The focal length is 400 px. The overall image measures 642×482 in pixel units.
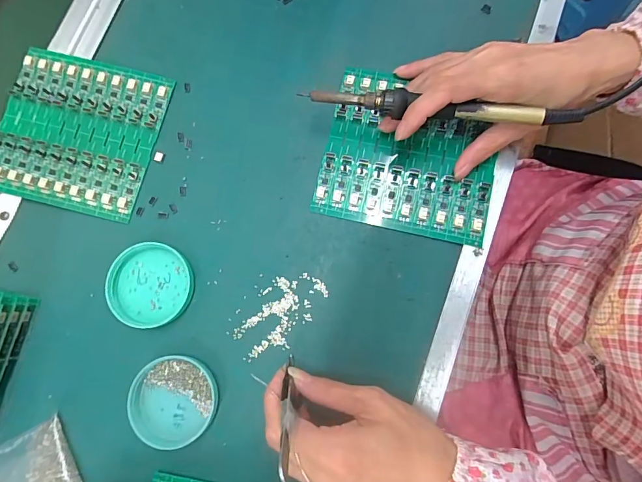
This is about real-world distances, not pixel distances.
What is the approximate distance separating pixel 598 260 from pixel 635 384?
0.513ft

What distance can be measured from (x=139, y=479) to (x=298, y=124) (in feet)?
1.014

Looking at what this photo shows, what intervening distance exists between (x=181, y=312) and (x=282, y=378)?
10.5cm

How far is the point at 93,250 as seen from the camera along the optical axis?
0.341 m

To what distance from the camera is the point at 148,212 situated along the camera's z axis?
1.123 feet

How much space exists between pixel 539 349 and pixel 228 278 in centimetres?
30.1

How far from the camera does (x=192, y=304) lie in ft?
1.066

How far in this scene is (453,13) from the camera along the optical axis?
14.56 inches

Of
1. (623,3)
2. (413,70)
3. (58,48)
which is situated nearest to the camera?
(413,70)

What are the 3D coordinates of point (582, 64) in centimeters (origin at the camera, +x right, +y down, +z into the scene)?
(18.9, -12.7, 29.2)

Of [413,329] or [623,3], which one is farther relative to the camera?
[623,3]

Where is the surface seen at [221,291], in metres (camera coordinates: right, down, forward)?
(-0.081, 0.041, 0.327)

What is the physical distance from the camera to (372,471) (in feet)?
0.768

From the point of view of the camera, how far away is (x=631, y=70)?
11.63 inches

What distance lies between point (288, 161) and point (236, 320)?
0.140 m

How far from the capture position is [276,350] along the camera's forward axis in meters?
0.315

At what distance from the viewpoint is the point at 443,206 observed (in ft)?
1.075

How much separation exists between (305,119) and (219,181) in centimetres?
9.3

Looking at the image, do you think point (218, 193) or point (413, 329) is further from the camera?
point (218, 193)

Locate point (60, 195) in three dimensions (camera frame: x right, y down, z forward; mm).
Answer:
(-221, -38, 343)

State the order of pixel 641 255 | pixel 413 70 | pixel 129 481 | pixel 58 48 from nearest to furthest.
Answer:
pixel 641 255 < pixel 129 481 < pixel 413 70 < pixel 58 48

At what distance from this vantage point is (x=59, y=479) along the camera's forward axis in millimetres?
301
